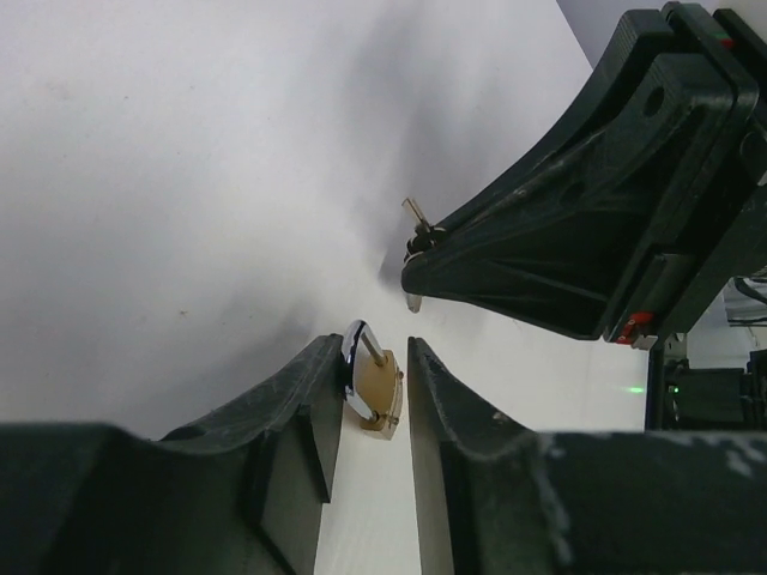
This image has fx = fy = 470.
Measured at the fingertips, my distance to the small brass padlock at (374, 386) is 2.5 centimeters.
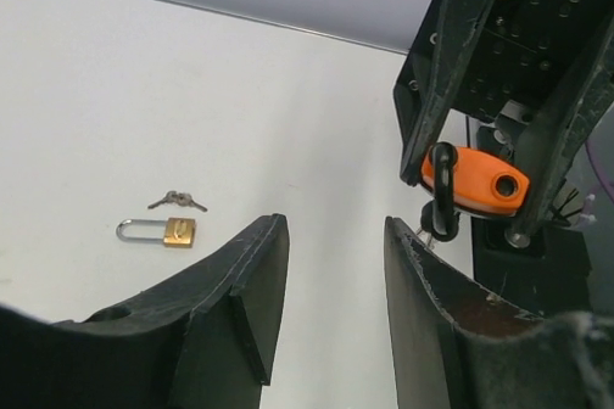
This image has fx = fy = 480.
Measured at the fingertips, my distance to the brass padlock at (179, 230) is 36.4 centimeters.
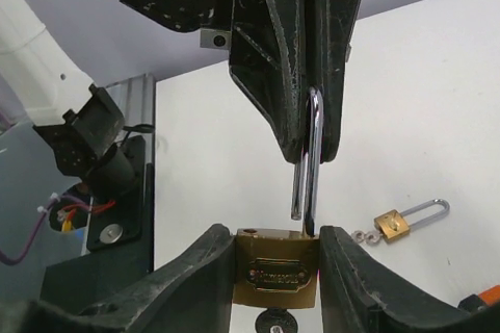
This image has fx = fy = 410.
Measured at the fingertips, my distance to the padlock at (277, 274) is 1.6 centimeters.
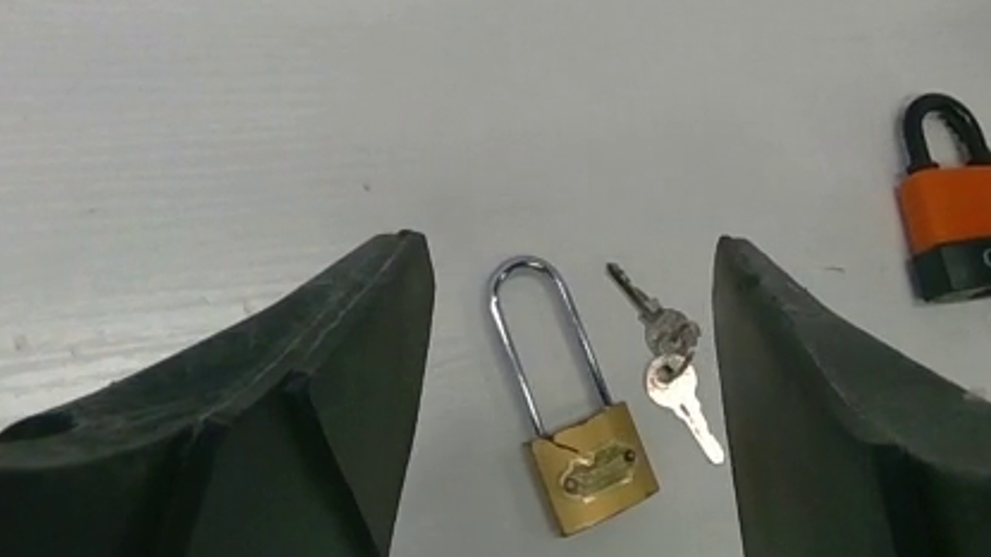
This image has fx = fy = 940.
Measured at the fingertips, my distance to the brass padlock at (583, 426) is 11.7 centimeters.
